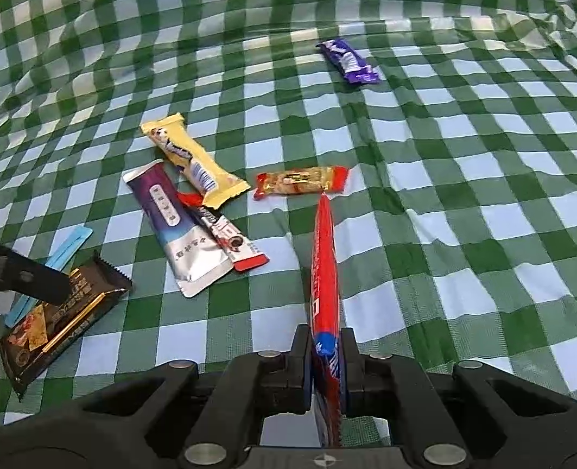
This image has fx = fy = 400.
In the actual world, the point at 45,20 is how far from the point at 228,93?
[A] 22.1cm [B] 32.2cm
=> B
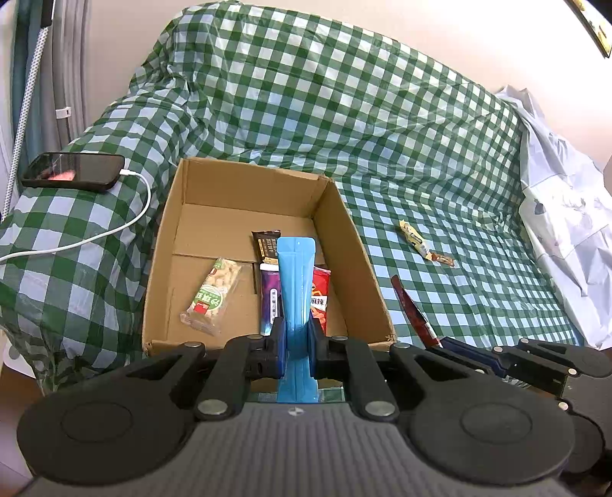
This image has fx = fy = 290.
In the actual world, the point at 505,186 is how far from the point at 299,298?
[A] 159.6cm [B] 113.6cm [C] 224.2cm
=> B
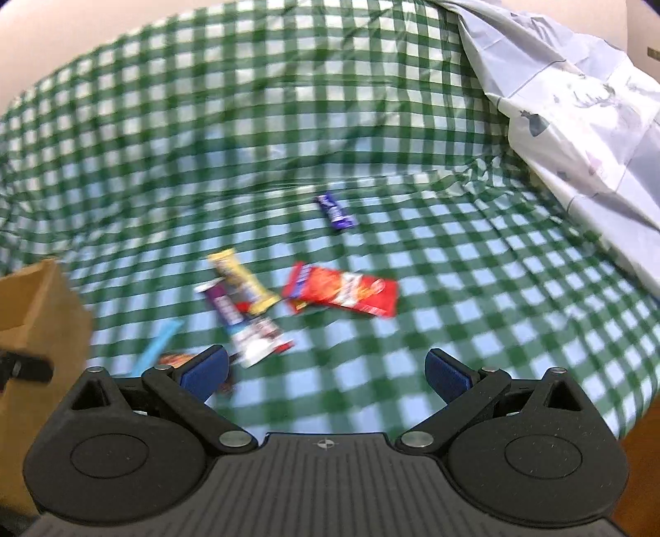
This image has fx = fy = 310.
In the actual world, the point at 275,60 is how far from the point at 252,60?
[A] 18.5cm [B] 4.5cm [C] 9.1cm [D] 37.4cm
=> B
